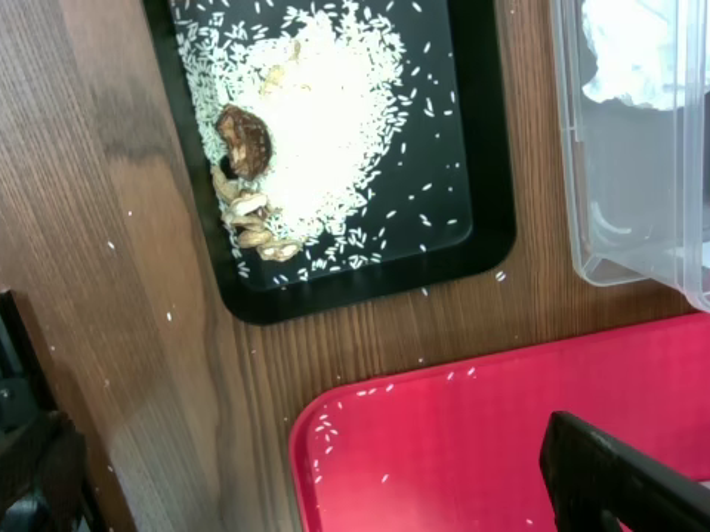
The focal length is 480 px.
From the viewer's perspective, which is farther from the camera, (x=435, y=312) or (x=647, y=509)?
(x=435, y=312)

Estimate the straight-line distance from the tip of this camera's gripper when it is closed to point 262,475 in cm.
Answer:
30.9

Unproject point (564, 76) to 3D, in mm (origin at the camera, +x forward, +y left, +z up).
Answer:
(338, -141, 129)

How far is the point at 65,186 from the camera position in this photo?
292 mm

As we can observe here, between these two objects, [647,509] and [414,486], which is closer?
[647,509]

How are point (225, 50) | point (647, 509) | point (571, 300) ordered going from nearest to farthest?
point (647, 509) → point (225, 50) → point (571, 300)

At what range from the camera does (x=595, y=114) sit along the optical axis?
344 millimetres

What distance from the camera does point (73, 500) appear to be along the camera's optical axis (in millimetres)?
89

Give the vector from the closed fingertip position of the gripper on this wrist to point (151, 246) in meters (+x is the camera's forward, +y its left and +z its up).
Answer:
(0.217, 0.127, 0.047)

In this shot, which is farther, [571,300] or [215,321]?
[571,300]

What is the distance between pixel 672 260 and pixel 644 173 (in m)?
0.104

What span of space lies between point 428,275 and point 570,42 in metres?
0.182

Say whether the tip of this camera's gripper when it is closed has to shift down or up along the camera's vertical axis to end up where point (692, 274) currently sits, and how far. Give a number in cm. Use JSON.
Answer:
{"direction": "up", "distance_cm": 3.0}

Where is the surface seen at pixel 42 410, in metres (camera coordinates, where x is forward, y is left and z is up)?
(0.291, 0.201, -0.093)

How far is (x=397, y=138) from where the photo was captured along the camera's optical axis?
0.323 m

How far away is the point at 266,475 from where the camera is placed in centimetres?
36.8

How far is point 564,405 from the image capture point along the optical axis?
0.406m

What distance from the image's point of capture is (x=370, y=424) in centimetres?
37.2

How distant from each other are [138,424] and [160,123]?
21.5 cm

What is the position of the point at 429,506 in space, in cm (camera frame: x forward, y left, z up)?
(40.2, -6.1, -19.9)

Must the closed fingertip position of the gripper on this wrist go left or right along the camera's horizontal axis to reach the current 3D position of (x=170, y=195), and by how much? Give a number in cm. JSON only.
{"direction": "left", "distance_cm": 11.2}

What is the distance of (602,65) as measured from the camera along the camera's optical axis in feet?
1.085

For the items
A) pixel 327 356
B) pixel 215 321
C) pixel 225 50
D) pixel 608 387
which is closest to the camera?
pixel 225 50

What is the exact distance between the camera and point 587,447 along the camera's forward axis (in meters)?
0.084

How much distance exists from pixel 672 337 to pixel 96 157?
17.98 inches

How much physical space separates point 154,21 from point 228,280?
0.162 metres

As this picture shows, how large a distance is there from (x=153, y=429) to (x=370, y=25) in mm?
317
